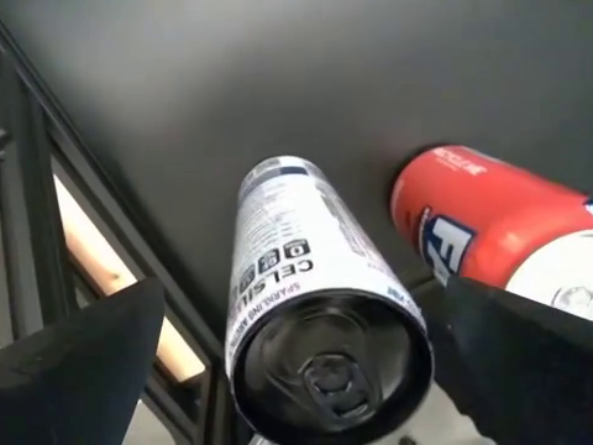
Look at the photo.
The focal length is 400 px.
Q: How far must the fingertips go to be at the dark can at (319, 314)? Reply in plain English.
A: The distance from the fingertips to the dark can at (319, 314) is 0.6 in.
